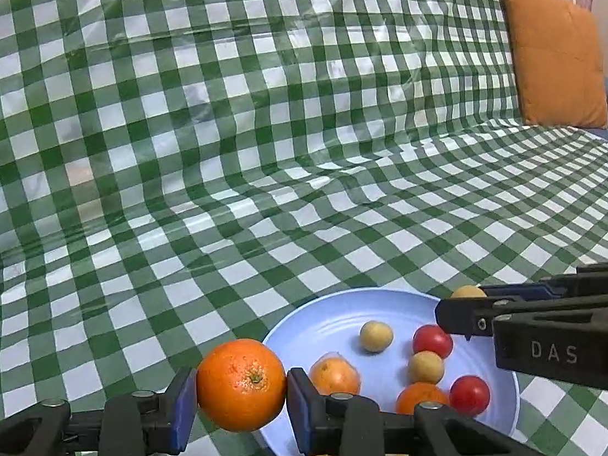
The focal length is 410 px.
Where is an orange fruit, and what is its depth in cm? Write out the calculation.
Pixel: (241, 378)
Endpoints: (241, 338), (241, 431)
Size in pixels = 431 - 338 = 93 px
True size: about 3.6 cm
Depth = focal length * true size / size in pixels = 410 * 3.6 / 93 = 15.9 cm
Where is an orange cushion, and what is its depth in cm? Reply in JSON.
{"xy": [557, 45], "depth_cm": 72.9}
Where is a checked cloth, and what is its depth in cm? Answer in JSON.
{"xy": [88, 162], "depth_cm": 50.0}
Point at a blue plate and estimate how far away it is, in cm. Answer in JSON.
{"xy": [324, 326], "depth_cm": 34.1}
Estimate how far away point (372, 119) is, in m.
0.654
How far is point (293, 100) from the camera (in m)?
0.590
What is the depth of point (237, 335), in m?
0.353
